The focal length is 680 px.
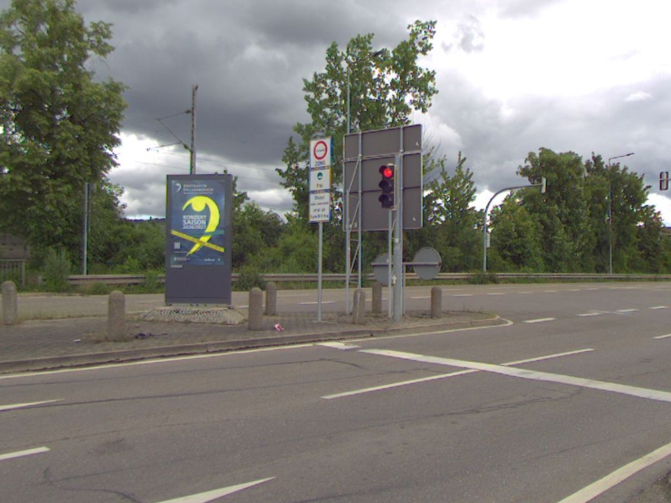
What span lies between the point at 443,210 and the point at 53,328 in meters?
38.3

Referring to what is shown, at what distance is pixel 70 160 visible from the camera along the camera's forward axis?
24.4 meters

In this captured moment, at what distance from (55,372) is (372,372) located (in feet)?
12.6

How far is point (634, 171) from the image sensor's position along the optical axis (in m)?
65.6

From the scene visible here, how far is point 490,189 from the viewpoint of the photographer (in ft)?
151

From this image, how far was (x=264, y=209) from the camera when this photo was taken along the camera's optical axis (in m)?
56.7

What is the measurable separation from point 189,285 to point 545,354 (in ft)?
24.3

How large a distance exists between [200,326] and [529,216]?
4296cm

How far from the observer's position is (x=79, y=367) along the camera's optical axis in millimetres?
8329

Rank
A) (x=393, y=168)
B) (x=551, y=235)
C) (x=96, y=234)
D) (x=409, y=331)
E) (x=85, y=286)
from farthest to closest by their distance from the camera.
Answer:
(x=551, y=235) > (x=96, y=234) > (x=85, y=286) > (x=393, y=168) > (x=409, y=331)

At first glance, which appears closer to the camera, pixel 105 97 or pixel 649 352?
pixel 649 352

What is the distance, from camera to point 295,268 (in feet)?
102

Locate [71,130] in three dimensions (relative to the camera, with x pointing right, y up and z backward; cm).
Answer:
(-924, 407, -2381)

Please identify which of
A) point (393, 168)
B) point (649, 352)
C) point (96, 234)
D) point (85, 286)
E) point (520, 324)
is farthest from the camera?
point (96, 234)

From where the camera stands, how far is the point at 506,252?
51.9m

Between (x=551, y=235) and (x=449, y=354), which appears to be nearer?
(x=449, y=354)

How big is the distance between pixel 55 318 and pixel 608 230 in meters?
60.6

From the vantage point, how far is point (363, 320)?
13.8 meters

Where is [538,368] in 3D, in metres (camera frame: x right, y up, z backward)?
(2.67, -1.48, -9.00)

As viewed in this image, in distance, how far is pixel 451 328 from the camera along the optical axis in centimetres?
1381

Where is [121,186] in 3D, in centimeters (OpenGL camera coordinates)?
(-1436, 422, -4567)

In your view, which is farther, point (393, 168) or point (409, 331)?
point (393, 168)

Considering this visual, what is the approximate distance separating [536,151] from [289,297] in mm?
38619
